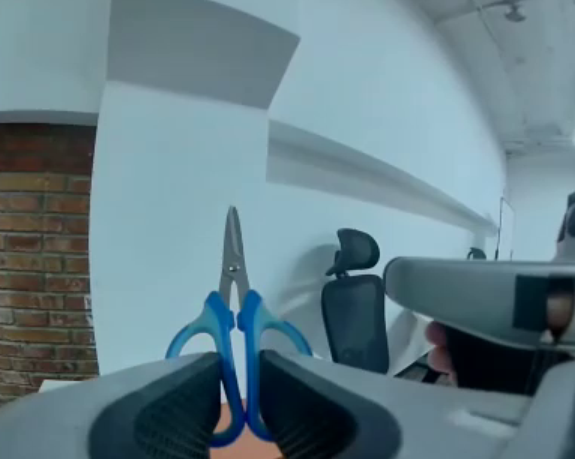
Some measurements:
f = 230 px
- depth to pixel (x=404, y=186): 134.8 centimeters.
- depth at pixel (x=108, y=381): 5.6 centimeters.
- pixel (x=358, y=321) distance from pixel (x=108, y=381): 92.2 centimeters.
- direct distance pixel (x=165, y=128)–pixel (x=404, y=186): 133.1 centimeters.
